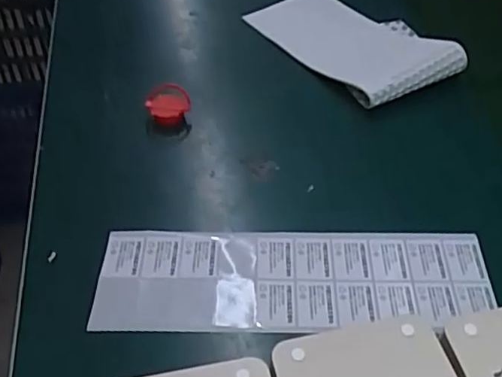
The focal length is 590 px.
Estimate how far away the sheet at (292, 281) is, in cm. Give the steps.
Edges: (98, 281), (492, 284)
Actual size: about 30.8 cm
Apparent size = sqrt((492 - 98)^2 + (284 - 281)^2) = 394 px
Distance from the camera = focal length * actual size / apparent size = 590 * 30.8 / 394 = 46.1 cm
